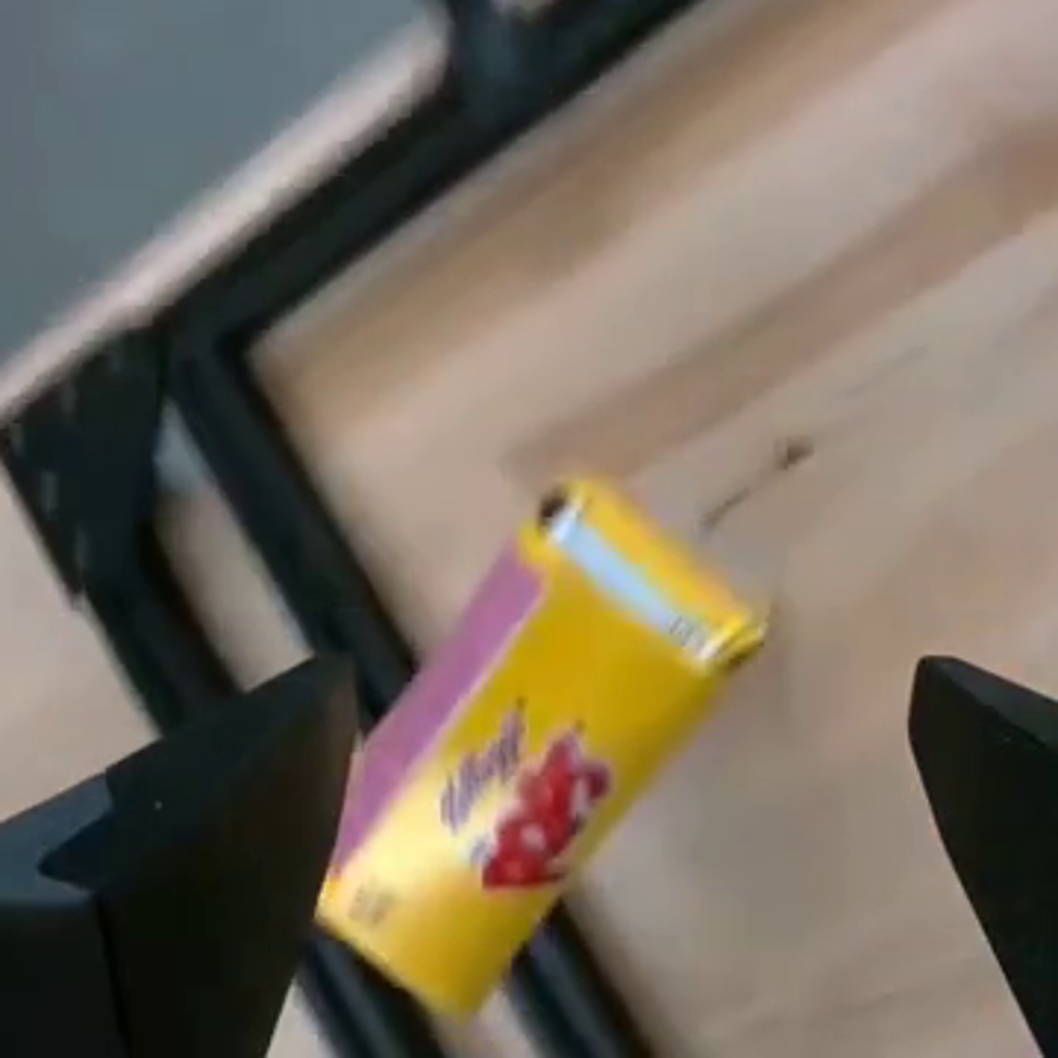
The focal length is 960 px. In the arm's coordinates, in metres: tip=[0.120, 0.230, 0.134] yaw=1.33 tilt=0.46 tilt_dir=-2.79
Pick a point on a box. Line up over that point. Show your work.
Box: at (492, 794)
Where the gripper would land: (673, 685)
Gap right in the picture ≈ -0.026 m
Gap up in the picture ≈ -0.017 m
Picture right, in the arm's axes = (cos(yaw), sin(yaw)) = (cos(1.33), sin(1.33)) = (0.238, 0.971)
Picture up, in the arm's axes = (-sin(yaw), cos(yaw)) = (-0.971, 0.238)
Move = gap right * picture right + gap up * picture up = -0.026 * (0.238, 0.971) + (-0.017) * (-0.971, 0.238) = (0.010, -0.029) m
Goal = tip + move = (0.120, 0.230) + (0.010, -0.029) = (0.130, 0.201) m
Distance to move = sqrt(0.010^2 + (-0.029)^2) = 0.031 m
Lined up before moving (within 0.02 m)? 0.031 >= 0.02, so no
